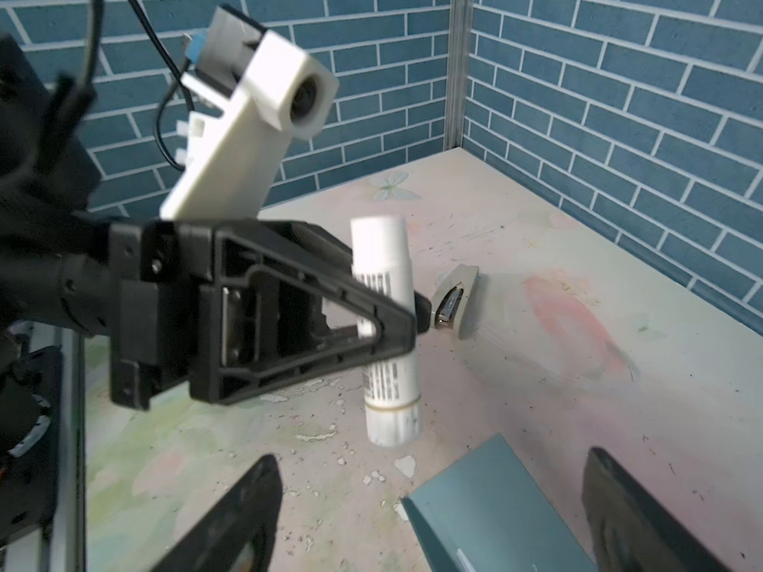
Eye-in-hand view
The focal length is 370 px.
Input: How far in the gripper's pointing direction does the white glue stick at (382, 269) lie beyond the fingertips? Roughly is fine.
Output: Approx. 6 centimeters.
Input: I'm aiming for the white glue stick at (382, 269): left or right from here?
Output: Left.
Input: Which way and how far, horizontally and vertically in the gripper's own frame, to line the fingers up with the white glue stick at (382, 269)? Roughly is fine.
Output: Left by 1 centimeter, up by 2 centimeters.
